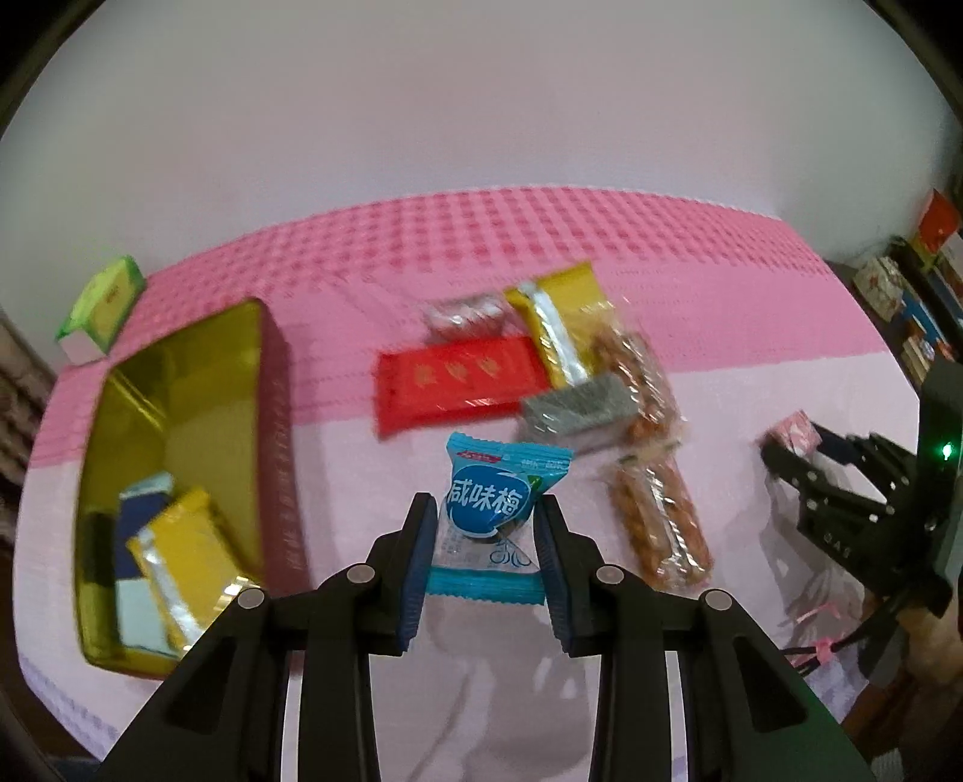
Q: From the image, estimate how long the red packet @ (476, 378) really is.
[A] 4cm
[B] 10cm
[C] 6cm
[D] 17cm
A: B
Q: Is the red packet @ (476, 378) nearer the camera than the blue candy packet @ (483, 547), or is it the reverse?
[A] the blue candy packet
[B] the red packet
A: A
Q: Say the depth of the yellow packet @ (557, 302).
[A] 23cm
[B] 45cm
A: A
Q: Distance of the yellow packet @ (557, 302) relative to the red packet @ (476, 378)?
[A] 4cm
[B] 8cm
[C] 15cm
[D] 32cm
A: B
